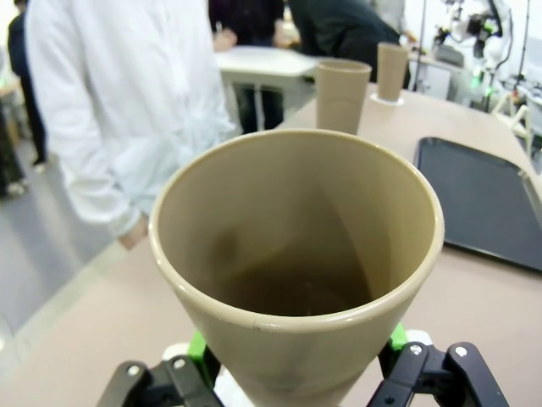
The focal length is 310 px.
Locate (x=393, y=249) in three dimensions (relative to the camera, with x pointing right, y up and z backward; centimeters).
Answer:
(4.5, -1.5, -10.7)

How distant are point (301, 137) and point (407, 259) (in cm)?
5.8

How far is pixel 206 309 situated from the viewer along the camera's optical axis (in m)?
0.062

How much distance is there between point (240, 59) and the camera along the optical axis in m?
1.280

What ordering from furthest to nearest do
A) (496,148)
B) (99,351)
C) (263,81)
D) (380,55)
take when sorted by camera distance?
(263,81) → (380,55) → (496,148) → (99,351)

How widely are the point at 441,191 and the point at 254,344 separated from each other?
47.0cm

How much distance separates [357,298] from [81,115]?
0.552 m

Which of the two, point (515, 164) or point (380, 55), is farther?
point (380, 55)

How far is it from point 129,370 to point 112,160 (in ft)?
1.848

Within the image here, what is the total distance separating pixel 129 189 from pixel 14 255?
150.2 cm

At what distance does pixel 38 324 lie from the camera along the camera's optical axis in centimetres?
105.3

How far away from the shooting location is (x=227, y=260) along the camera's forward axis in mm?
127

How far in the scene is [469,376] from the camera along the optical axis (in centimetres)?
7.1

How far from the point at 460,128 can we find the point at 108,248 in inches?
63.72

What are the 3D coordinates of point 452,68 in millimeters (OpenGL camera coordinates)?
(1178, 919, -1620)

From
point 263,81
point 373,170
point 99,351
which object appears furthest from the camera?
point 263,81

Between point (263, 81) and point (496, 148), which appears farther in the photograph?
point (263, 81)

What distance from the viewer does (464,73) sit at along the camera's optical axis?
5.406ft

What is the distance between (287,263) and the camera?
0.145 m

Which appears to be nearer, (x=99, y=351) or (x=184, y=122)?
(x=99, y=351)

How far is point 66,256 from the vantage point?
139.0 cm

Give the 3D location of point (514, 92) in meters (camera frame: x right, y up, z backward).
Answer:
(1.834, 0.879, -1.684)

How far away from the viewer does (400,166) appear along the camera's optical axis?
0.313ft
